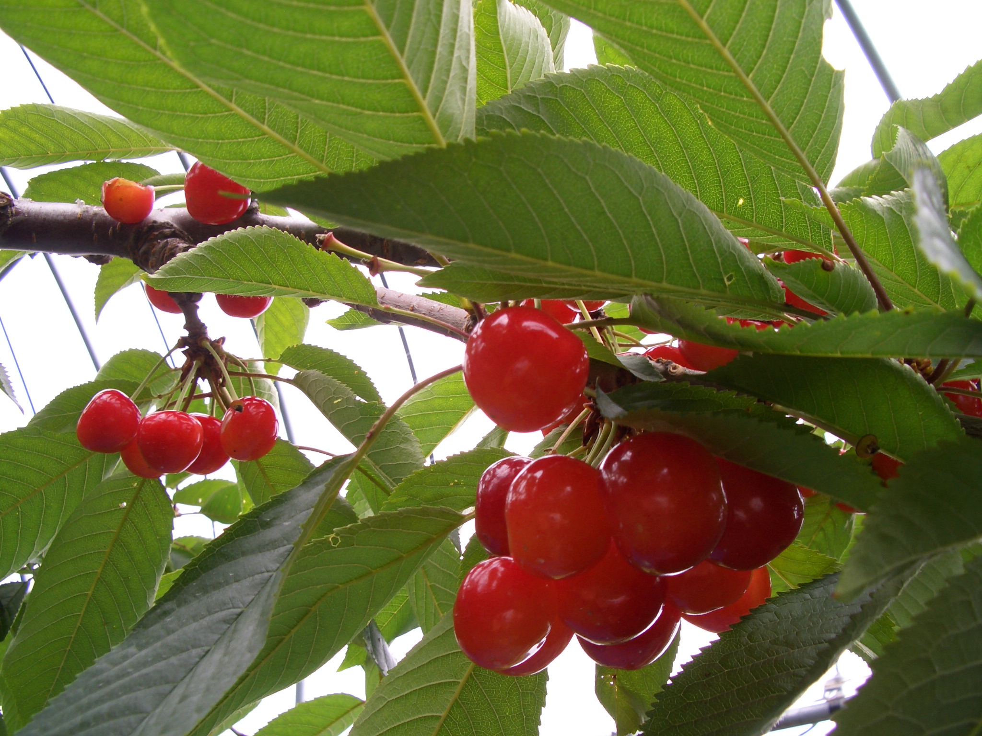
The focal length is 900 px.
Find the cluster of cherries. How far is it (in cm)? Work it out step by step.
Location: (176, 434)
Opposite edges: (75, 432), (276, 436)
Apparent span = √((276 − 75)² + (436 − 432)²) = 201 px
Actual span ≈ 6.6 cm
Depth = focal length × actual span ÷ apparent span = 900 × 6.6 ÷ 201 = 29.6 cm
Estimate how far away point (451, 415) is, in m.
0.309
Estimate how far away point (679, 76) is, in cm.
15.7
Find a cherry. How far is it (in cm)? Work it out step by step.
Location: (664, 500)
Opposite edges: (644, 434), (683, 569)
Apparent span = √((683 − 644)² + (569 − 434)²) = 141 px
Actual span ≈ 2.3 cm
Depth = focal length × actual span ÷ apparent span = 900 × 2.3 ÷ 141 = 14.7 cm
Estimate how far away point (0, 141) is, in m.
0.334
